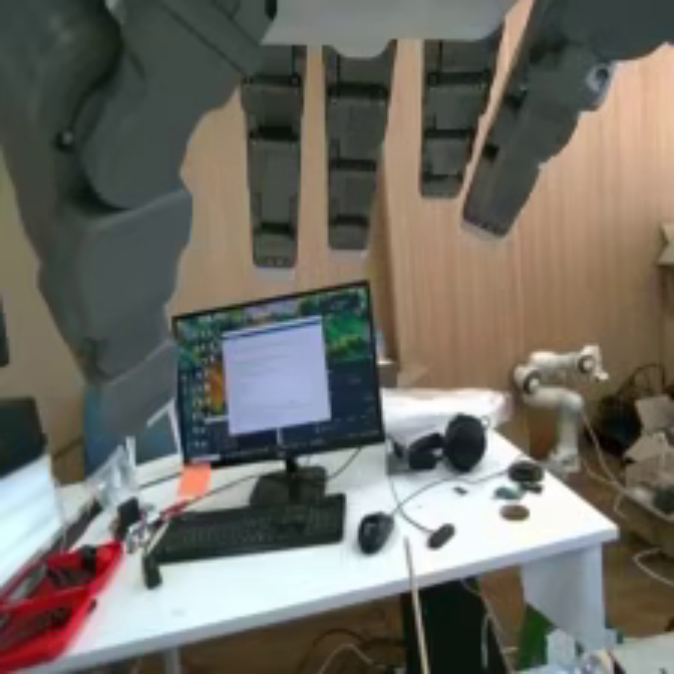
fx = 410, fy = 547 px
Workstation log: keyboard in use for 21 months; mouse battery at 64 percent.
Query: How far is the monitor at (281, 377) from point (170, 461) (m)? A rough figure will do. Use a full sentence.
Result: The distance from the monitor at (281, 377) to point (170, 461) is 0.59 metres.
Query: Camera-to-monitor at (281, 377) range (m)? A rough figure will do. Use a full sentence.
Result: The camera's distance to the monitor at (281, 377) comes out to 1.09 metres.
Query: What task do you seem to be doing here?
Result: I seem to be holding my open hand out over a cluttered computer desk, perhaps about to reach for something.
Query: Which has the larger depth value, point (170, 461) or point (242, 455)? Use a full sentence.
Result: Out of point (170, 461) and point (242, 455), the one further from the camera is point (170, 461).
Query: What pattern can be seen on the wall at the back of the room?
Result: Vertical wood grain
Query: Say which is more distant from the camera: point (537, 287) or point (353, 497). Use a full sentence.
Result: Out of point (537, 287) and point (353, 497), the one further from the camera is point (537, 287).
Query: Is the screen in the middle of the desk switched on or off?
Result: The screen is switched on.
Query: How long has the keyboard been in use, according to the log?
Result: 21 months
